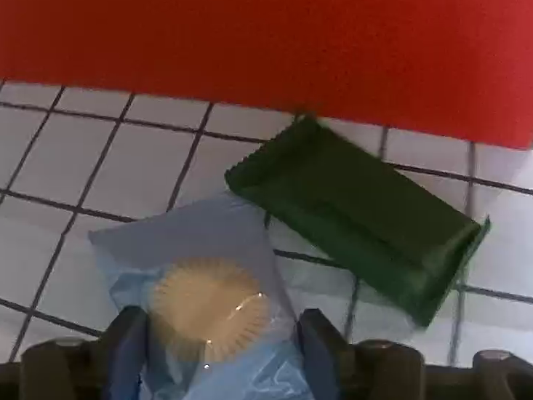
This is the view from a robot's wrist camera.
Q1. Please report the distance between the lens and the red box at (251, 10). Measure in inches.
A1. 7.1 inches

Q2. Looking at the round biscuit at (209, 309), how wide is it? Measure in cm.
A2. 3.1 centimeters

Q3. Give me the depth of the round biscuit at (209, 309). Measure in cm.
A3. 13.4 centimeters

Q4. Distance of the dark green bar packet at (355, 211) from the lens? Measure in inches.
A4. 7.4 inches

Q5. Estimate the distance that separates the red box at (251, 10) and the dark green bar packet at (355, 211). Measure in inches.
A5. 3.1 inches

